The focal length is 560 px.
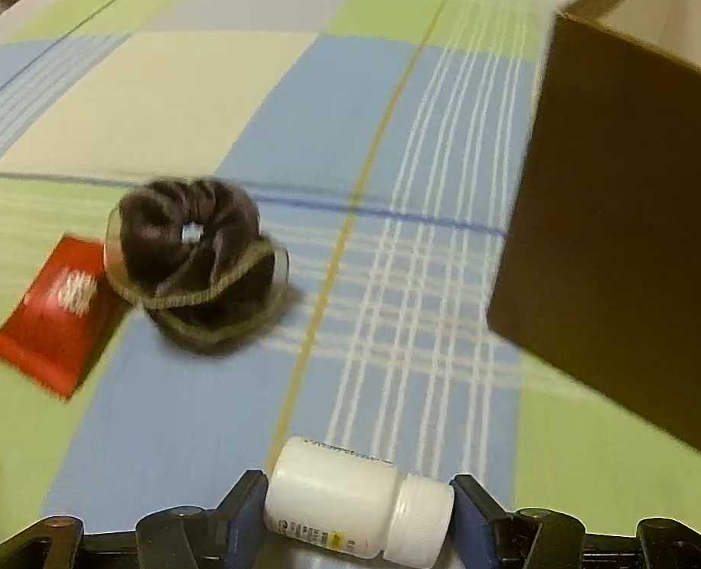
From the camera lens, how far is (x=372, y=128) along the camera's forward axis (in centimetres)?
29.0

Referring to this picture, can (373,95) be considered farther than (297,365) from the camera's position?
Yes

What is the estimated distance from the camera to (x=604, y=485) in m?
0.16

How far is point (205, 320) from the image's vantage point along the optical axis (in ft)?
0.63

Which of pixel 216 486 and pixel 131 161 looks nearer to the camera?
pixel 216 486

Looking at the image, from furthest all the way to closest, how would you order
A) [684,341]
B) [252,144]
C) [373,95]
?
[373,95], [252,144], [684,341]

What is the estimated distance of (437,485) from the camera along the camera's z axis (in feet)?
0.42

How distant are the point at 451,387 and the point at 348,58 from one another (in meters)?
0.24

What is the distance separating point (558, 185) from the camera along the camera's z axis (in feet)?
0.48

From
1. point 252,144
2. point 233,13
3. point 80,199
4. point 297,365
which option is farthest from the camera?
point 233,13

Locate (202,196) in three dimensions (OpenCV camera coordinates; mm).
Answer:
(-53, -33, 201)

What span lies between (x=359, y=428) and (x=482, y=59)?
0.884ft

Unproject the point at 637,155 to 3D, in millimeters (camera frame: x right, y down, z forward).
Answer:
(69, -33, 126)

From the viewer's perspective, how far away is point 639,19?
19.7 centimetres

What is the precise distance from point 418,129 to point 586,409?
17.0cm

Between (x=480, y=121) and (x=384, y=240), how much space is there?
0.354ft

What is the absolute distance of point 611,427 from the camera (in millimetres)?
177

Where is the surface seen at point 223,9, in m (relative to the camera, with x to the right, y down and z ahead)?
(-0.099, -0.218, 0.408)

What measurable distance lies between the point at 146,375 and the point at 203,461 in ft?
0.14

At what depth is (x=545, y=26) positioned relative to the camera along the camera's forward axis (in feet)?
1.29

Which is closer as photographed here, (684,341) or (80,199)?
(684,341)

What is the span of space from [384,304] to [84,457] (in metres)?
0.12

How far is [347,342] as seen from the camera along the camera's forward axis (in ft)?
0.66
